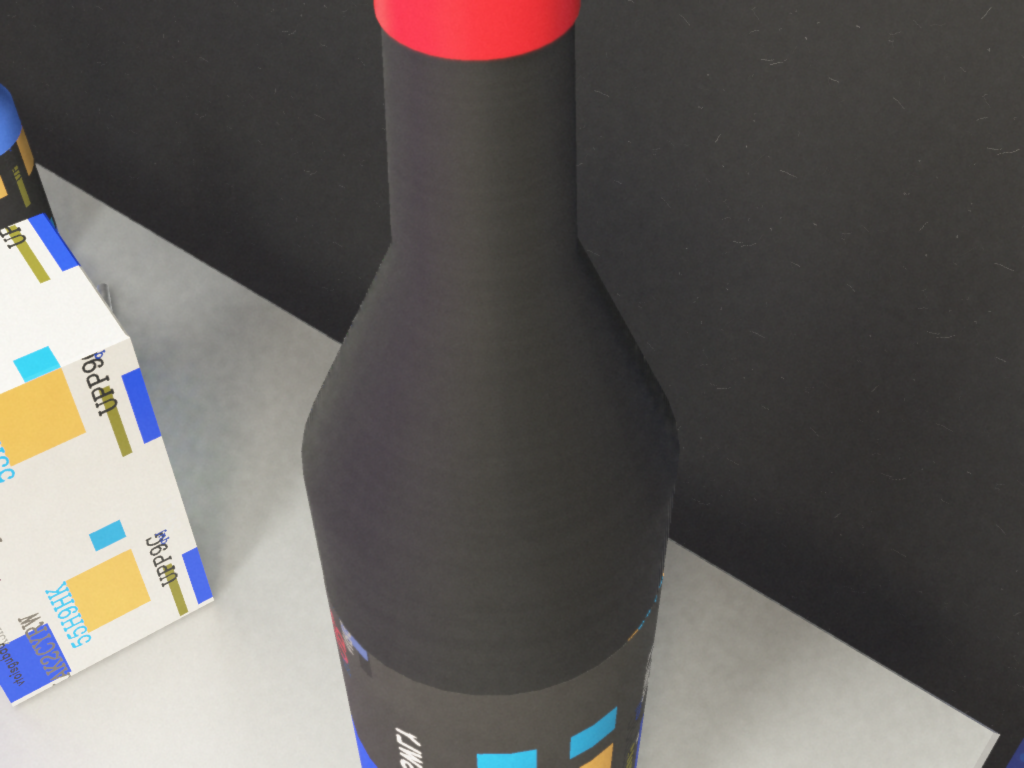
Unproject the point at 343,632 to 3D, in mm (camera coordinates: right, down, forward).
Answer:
(-36, 53, 275)

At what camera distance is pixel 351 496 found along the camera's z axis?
0.778ft

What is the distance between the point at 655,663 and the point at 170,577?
0.166 meters

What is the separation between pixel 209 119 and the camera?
0.759 meters

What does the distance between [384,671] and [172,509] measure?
166mm

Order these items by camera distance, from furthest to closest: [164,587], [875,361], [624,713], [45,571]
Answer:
[875,361] > [164,587] > [45,571] > [624,713]

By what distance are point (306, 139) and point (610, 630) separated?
503 mm

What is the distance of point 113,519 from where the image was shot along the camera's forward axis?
397mm

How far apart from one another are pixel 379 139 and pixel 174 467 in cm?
24.1

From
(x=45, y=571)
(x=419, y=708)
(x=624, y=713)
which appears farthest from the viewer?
(x=45, y=571)

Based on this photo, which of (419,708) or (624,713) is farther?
(624,713)

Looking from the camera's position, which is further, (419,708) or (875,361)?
(875,361)

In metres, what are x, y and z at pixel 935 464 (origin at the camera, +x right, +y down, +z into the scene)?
(0.182, 0.035, 0.552)

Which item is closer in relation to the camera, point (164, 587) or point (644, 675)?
point (644, 675)

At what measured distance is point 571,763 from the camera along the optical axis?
0.291m

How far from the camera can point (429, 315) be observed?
0.702 feet

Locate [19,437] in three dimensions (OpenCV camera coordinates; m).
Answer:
(-0.136, 0.015, 0.355)

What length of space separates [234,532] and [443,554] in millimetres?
259

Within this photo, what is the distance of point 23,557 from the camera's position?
384 millimetres

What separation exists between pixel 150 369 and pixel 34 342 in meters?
0.177

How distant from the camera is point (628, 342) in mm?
239

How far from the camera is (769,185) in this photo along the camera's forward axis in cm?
51.7

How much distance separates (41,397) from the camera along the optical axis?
1.150ft
